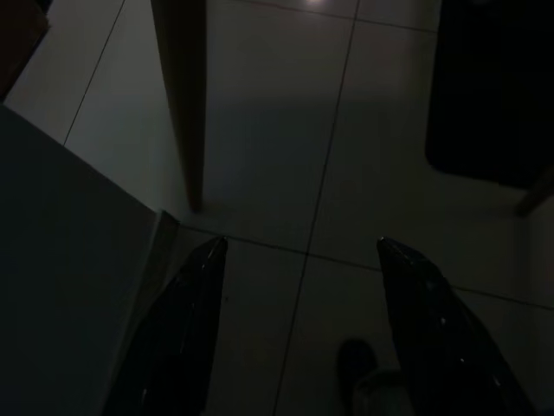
Give the pixel coordinates of a surface leg.
Answer:
[182, 95]
Please estimate how far point [336, 155] lies from point [284, 335]. Give it in cm. Just the number.
Answer:
39.9
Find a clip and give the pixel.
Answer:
Not in view
